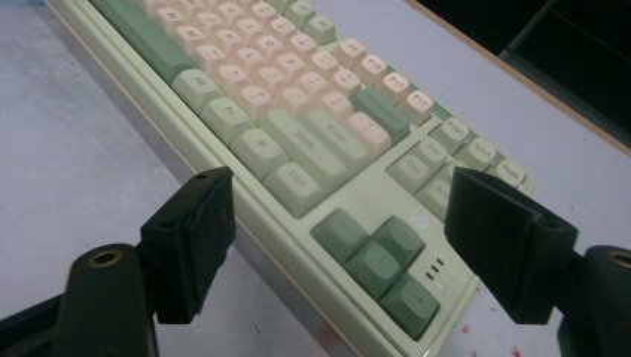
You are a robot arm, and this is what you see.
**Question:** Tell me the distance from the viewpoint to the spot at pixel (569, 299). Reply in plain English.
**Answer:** Relative to the camera, the spot at pixel (569, 299) sits at a depth of 66 millimeters.

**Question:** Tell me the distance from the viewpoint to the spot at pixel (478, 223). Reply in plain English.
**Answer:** Relative to the camera, the spot at pixel (478, 223) sits at a depth of 86 millimeters.

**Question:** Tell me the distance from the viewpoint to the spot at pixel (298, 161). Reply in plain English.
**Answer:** Relative to the camera, the spot at pixel (298, 161) sits at a depth of 150 millimeters.

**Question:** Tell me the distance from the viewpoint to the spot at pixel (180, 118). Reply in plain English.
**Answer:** Relative to the camera, the spot at pixel (180, 118) sits at a depth of 151 millimeters.

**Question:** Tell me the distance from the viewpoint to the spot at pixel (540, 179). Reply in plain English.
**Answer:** Relative to the camera, the spot at pixel (540, 179) sits at a depth of 263 millimeters.

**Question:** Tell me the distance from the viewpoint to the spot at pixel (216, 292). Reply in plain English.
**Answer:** Relative to the camera, the spot at pixel (216, 292) sits at a depth of 129 millimeters.

